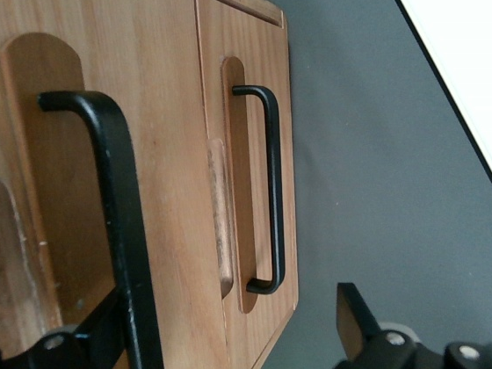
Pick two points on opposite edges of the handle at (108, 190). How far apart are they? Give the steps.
Real span ≈ 10.4 cm
Edge pixels: (75, 92), (159, 339)
Span in the image = sqrt((159 - 75)^2 + (339 - 92)^2) = 261 px
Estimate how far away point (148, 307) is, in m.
0.135
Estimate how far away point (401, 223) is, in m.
0.351
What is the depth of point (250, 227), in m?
0.288
